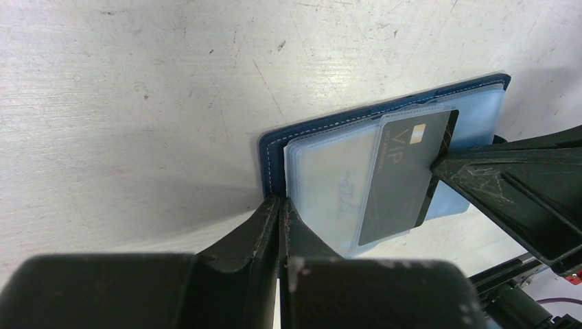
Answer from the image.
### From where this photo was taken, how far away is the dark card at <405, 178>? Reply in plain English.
The dark card at <405, 178> is at a depth of 6.9 inches.

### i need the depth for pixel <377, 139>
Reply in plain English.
Pixel <377, 139> has a depth from the camera of 6.0 inches.

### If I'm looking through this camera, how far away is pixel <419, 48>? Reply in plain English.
The camera sees pixel <419, 48> at a depth of 5.6 inches.

